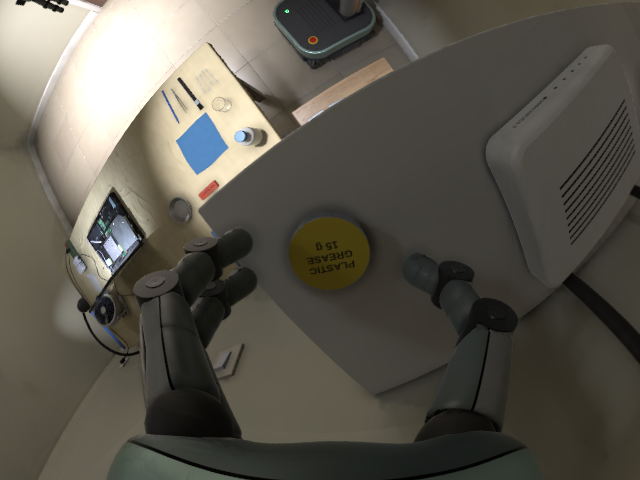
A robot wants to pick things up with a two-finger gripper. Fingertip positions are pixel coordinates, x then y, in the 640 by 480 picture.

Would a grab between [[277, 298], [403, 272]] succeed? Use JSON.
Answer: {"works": false, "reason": "slips"}

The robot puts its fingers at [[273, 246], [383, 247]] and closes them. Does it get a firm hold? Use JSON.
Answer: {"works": true}

